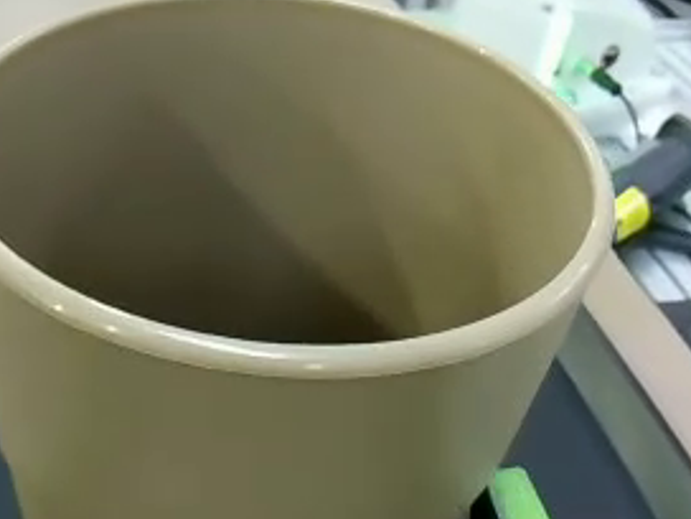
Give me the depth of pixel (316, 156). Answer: It's roughly 0.137 m from the lens.
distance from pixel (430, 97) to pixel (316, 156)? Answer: About 0.021 m, straight-line.
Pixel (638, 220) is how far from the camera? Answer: I'd say 0.605 m.
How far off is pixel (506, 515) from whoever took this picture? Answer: The camera is 0.120 m from pixel (506, 515).
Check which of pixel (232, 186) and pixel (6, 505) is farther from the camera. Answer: Pixel (6, 505), by depth.
